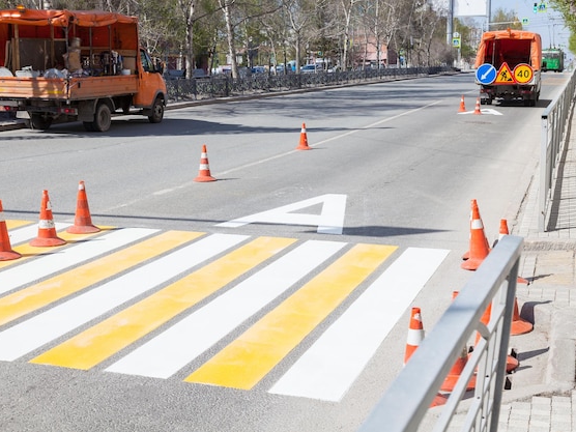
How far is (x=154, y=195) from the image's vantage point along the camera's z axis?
1325 cm

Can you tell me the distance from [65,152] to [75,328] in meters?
13.1

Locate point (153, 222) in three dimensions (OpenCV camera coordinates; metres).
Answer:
(-1.71, 0.08, 11.21)

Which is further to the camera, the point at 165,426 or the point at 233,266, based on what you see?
the point at 233,266

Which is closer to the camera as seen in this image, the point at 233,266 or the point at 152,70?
the point at 233,266

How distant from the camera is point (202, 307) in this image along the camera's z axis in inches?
289

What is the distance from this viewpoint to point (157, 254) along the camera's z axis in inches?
368

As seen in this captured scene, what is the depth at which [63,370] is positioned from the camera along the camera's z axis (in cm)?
584

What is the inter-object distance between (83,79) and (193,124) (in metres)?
4.77

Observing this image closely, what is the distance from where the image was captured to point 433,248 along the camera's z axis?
9.64 meters

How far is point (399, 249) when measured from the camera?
9631 millimetres

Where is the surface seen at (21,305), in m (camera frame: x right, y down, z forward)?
(-2.25, 0.75, 7.44)

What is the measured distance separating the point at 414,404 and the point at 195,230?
9.26m

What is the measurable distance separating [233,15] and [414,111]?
126ft

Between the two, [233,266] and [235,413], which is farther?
[233,266]

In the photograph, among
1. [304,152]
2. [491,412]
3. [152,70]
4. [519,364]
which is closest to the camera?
[491,412]

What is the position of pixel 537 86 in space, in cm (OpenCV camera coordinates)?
(1007, -524, 3535)

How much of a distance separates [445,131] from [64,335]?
19.1 m

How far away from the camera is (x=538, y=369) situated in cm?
582

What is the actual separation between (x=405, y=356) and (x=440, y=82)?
2653 inches

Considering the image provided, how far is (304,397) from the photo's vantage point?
534 centimetres

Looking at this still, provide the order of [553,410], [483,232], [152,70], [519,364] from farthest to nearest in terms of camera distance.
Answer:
[152,70], [483,232], [519,364], [553,410]

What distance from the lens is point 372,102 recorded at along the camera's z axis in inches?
1582
